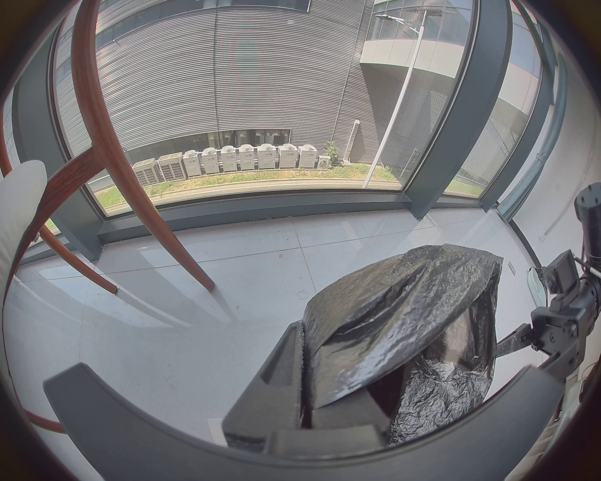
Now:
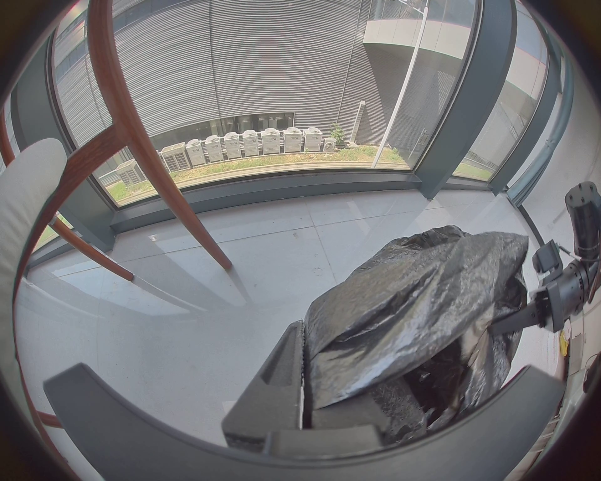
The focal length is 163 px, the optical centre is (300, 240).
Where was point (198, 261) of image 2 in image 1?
[184, 275]
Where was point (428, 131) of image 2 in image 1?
[420, 151]
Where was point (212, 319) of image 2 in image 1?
[195, 335]
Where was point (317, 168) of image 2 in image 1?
[309, 186]
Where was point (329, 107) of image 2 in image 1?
[323, 126]
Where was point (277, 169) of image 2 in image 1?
[269, 185]
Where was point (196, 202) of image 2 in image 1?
[184, 218]
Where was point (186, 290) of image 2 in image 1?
[171, 304]
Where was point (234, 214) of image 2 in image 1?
[223, 229]
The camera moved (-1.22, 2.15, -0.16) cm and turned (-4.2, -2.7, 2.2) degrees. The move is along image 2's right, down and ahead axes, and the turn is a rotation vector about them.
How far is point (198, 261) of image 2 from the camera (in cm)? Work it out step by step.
Same point in image 1: (184, 275)
Lens distortion: too large to triangulate
Depth ≈ 42.3 cm
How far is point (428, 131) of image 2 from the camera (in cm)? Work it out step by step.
Same point in image 1: (420, 151)
Lens distortion: too large to triangulate
Depth ≈ 54.1 cm
